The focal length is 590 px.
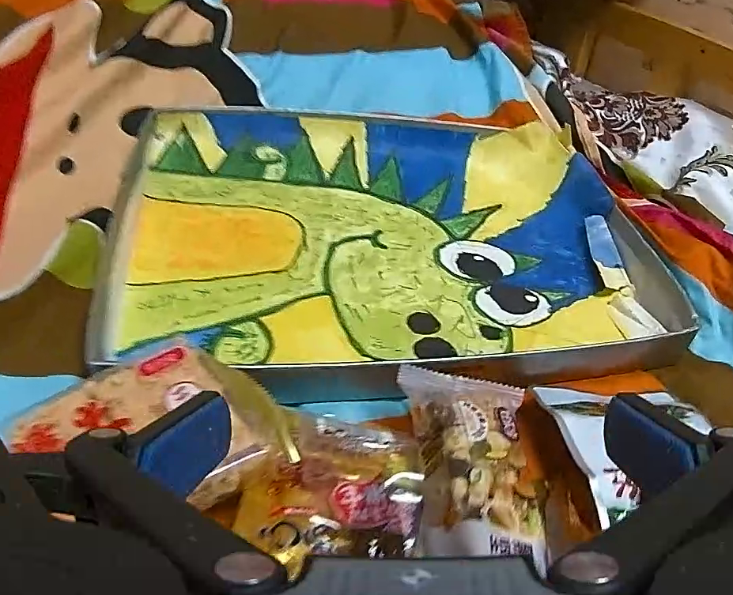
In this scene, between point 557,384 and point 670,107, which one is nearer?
point 557,384

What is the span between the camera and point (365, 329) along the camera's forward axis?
0.34 meters

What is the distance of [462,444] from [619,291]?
0.727 ft

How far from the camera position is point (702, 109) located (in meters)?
0.51

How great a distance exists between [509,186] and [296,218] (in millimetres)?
186

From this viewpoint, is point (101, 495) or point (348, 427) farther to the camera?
point (348, 427)

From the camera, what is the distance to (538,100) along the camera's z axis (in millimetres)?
560

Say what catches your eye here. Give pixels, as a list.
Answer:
- tan cracker pack [155, 401]

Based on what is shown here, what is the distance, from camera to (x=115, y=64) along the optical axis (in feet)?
1.37

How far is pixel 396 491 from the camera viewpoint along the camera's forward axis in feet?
0.74

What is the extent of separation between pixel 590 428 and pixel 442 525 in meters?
0.09

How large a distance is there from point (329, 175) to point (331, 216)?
0.05 meters

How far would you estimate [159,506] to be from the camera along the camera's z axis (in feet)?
0.25

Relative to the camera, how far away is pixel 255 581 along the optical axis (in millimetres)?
61

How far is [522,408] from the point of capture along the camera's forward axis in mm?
263

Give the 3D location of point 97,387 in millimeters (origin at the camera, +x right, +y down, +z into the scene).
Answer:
(-110, 38, 219)

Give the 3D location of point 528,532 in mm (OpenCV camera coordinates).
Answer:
(59, 89, 201)
